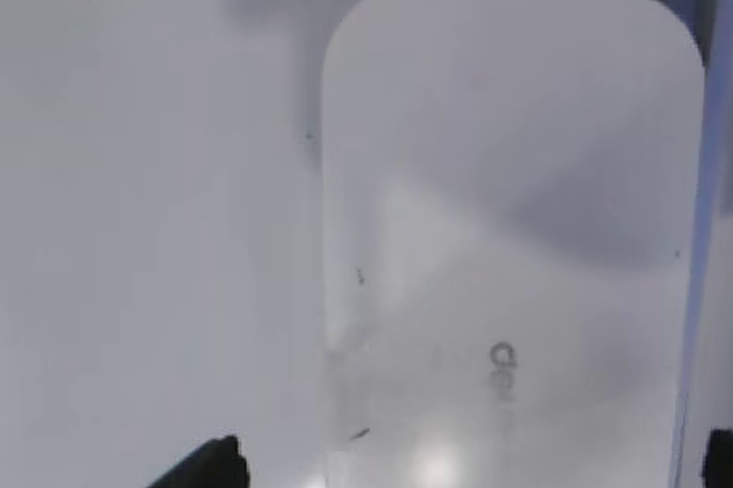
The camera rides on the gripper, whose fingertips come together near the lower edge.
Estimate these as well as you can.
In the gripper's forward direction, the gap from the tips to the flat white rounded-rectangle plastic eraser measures 18 mm.
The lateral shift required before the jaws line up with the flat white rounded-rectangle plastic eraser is 7 mm to the right.
